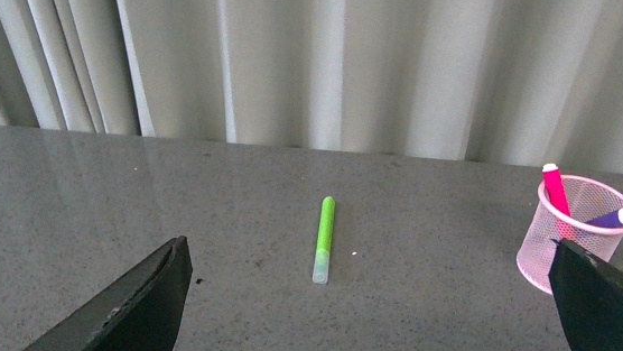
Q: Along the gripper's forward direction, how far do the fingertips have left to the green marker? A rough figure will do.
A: 31 centimeters.
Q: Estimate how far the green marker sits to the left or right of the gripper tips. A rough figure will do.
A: Left by 1 centimeter.
